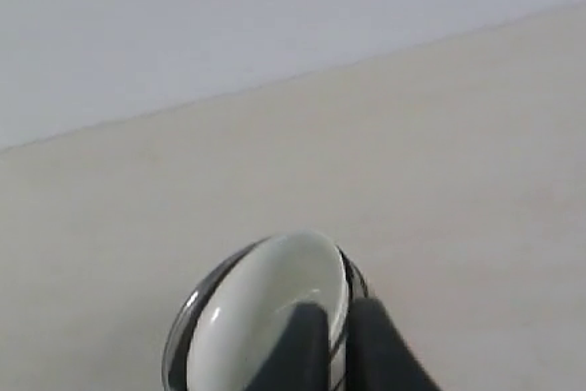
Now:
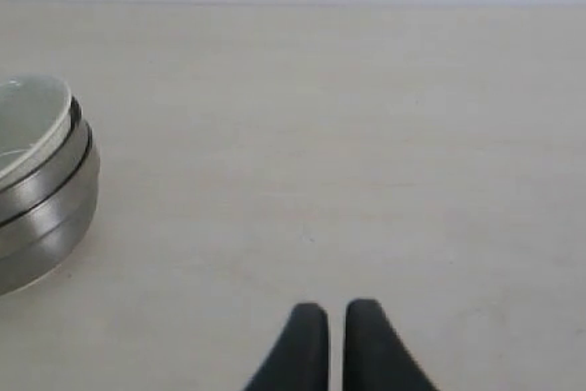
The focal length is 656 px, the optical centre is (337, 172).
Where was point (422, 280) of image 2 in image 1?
out of view
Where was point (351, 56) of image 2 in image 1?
[572, 91]
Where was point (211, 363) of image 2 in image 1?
out of view
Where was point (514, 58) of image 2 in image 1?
out of view
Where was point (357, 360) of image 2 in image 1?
on the gripper
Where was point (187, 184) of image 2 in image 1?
[451, 288]
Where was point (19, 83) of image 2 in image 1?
[290, 240]
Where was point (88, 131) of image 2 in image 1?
[360, 278]
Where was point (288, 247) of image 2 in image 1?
[574, 354]
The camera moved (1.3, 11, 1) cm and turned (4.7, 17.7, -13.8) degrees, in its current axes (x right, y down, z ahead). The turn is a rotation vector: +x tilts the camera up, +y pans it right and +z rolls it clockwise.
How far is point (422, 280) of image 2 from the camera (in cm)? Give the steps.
Match in image 1: out of view, so can't triangulate
Estimated depth ≈ 35.9 cm
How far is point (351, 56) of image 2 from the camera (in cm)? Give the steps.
Match in image 1: (572, 91)
Lens distortion: small
Without the rotation = (572, 91) rotated by (-4.7, -17.7, 13.8) degrees = (366, 179)
Shift in y = 179 - 56 = 123 px
Pixels from centre = 179 - 172 = 7 px
Depth = (focal length * move down - pixels from centre * move ahead) / shift = (656 * 11 - 7 * 1) / 123 = (7216 - 7) / 123 = 7209 / 123 = 58.6 cm
